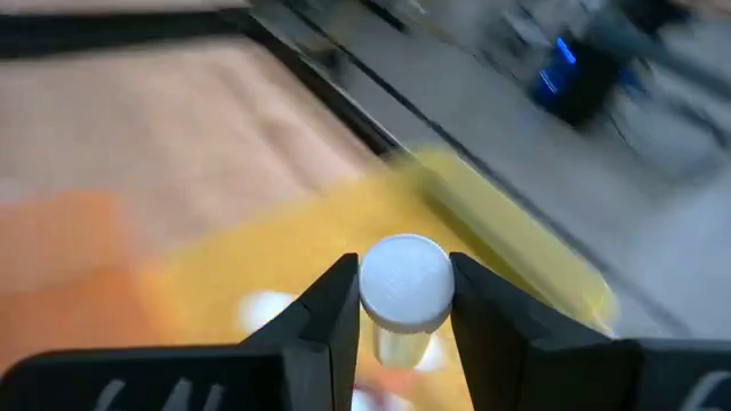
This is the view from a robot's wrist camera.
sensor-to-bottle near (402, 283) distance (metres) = 0.10
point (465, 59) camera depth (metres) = 2.92
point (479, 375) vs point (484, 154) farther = point (484, 154)
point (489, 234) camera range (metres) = 0.35
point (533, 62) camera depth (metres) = 2.76
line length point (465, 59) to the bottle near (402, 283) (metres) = 3.15
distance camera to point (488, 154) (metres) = 2.09
